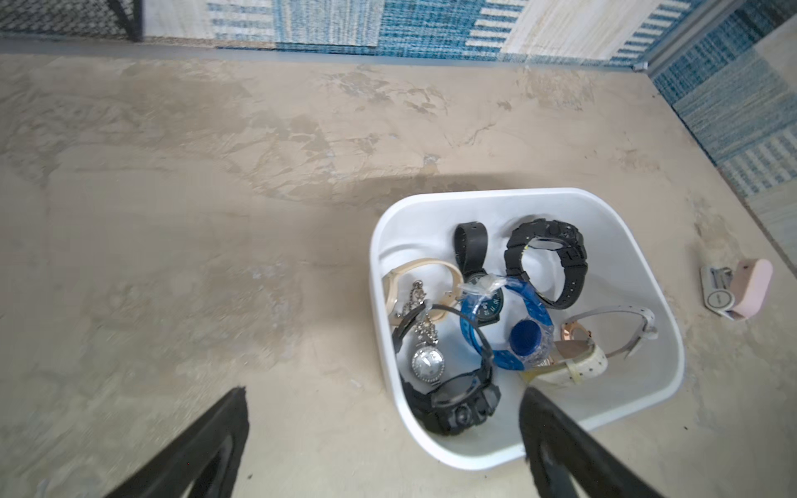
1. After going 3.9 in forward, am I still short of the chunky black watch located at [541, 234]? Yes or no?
Yes
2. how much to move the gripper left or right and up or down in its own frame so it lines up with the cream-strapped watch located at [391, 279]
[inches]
right by 0.2 / down by 1.3
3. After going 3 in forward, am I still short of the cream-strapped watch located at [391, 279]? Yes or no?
Yes
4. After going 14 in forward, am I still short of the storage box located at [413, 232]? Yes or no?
No
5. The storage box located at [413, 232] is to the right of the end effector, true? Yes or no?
Yes
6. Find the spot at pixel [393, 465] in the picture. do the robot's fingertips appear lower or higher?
Higher
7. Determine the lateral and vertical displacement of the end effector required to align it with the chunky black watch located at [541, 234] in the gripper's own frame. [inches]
right by 5.6 / down by 0.8
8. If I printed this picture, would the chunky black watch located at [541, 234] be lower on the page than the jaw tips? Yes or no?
No
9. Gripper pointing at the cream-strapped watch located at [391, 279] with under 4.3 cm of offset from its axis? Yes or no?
Yes
